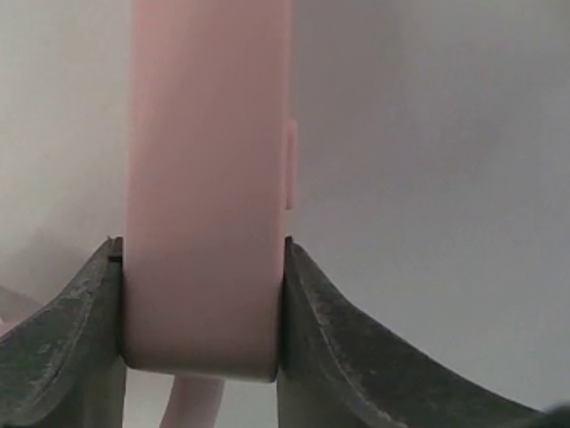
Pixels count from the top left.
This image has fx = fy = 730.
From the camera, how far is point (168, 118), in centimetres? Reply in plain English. From the viewpoint of this photo, point (168, 118) is 12.1 cm away.
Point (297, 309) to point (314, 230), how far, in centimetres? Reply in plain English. The real-world distance between point (297, 309) and point (314, 230) is approximately 5.6 cm.
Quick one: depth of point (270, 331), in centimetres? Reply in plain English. Seen from the camera, point (270, 331) lies at a depth of 12.3 cm.
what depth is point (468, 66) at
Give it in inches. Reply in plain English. Point (468, 66) has a depth from the camera of 6.7 in.
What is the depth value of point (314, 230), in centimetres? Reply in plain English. The estimated depth of point (314, 230) from the camera is 16.7 cm.
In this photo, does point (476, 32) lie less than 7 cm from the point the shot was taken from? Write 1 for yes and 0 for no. 0
